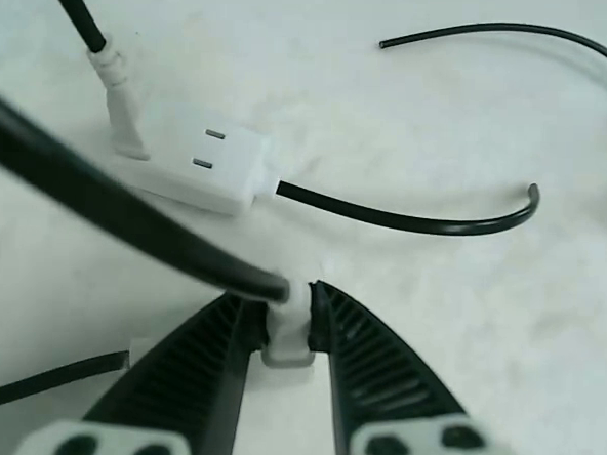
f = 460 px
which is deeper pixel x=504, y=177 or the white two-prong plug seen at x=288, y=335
Farther: pixel x=504, y=177
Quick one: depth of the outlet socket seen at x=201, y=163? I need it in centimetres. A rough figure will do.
Looks like 15 cm.
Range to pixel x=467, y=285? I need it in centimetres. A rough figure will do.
About 16 cm from the camera.
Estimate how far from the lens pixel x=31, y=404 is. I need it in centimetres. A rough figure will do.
13 cm.
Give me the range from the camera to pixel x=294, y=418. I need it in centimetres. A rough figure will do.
Roughly 14 cm from the viewpoint.
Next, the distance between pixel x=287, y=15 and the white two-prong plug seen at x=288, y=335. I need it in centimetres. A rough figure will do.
Around 13 cm, point to point.
